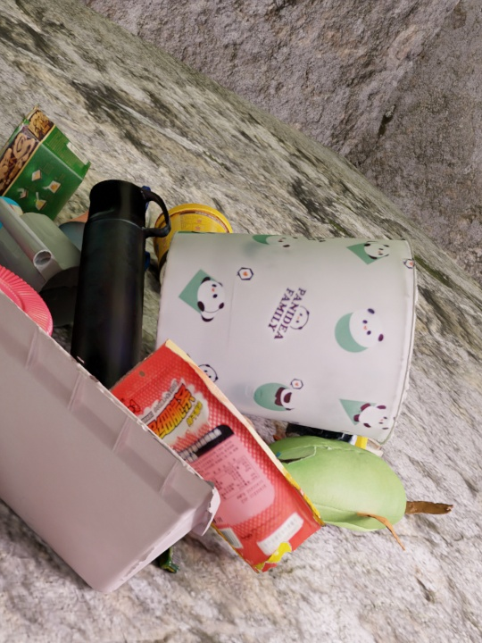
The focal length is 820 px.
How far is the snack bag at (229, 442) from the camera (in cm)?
71.0
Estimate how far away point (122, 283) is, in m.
0.780
